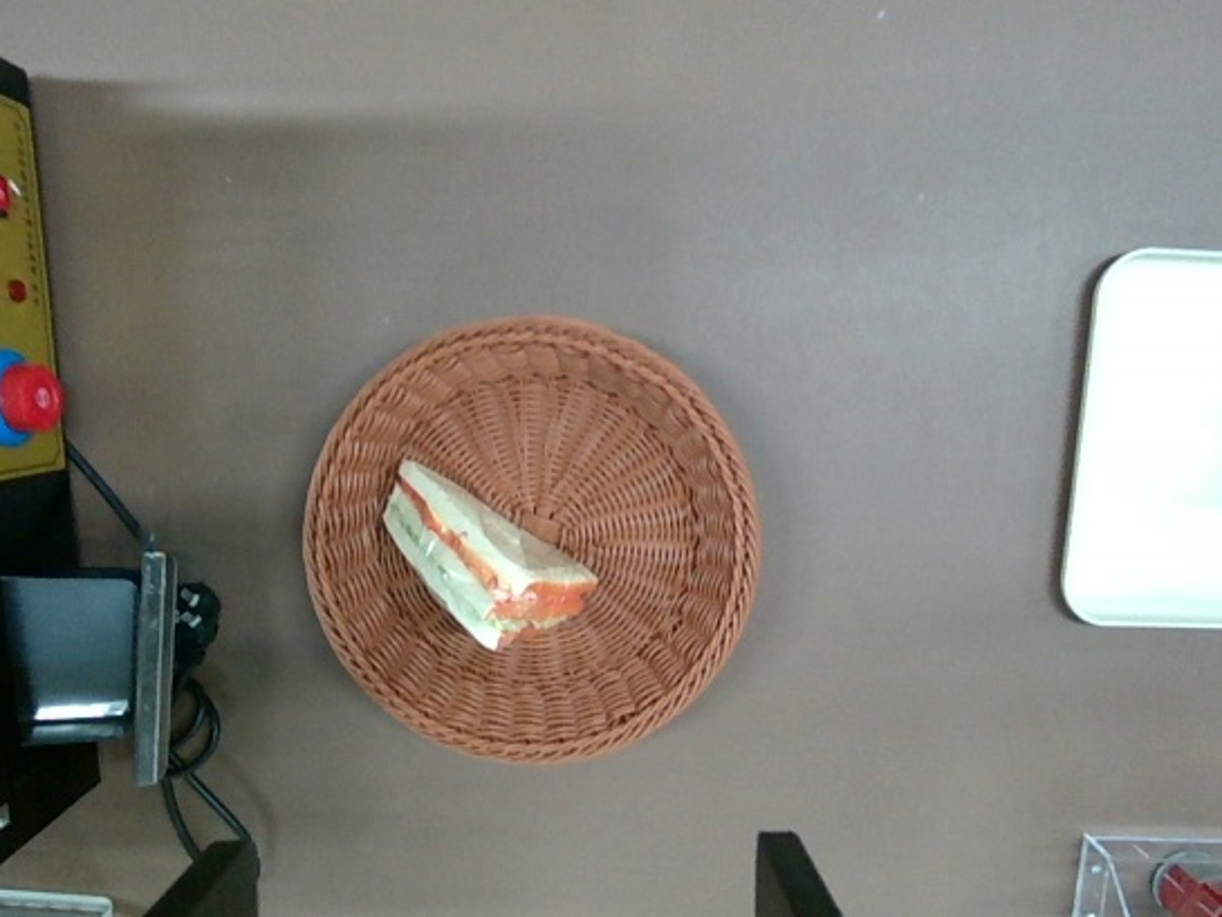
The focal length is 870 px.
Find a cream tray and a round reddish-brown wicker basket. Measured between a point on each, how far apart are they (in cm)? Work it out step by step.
Cream tray: pixel (1187, 445), depth ≈ 61.5 cm
Round reddish-brown wicker basket: pixel (671, 420), depth ≈ 57.3 cm
Gap across the image ≈ 36.9 cm
Depth gap = 61.5 − 57.3 = 4.2 cm
Distance = √(gap across the image² + depth gap²) = √(36.9² + 4.2²) = 37.1 cm
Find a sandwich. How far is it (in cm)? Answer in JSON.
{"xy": [480, 561], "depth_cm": 53.5}
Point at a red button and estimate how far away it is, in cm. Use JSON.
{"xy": [34, 397], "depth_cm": 52.9}
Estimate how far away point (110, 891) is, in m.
0.64
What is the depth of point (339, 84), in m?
0.57
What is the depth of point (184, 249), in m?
0.58
